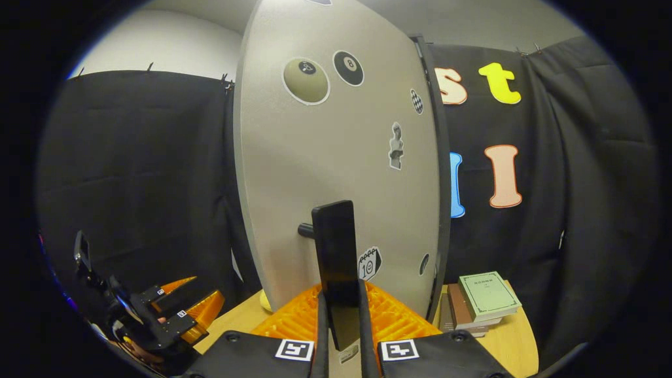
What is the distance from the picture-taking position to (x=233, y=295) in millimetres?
981

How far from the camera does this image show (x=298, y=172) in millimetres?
138

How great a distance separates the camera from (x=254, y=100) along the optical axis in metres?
0.114

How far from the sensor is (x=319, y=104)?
0.151 m

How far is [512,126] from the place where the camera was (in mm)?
644

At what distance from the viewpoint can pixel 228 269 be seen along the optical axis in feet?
3.180

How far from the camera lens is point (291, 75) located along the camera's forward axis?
0.134 m

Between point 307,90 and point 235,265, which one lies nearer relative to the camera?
point 307,90

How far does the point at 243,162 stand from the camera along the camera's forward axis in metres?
0.110

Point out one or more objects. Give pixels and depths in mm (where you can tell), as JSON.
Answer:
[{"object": "black handle", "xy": [336, 263], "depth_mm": 117}, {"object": "table", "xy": [514, 345]}]

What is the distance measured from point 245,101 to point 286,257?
0.115 meters

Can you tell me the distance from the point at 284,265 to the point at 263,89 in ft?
0.435

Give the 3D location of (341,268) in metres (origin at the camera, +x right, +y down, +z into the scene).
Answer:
(0.003, 0.055, 0.120)

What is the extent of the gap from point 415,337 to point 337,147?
152 mm

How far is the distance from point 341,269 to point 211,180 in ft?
3.412

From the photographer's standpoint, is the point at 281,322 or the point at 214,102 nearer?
the point at 281,322

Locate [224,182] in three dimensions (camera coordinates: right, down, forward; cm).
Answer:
(-56.6, -4.4, 96.0)

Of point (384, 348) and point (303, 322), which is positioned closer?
point (384, 348)
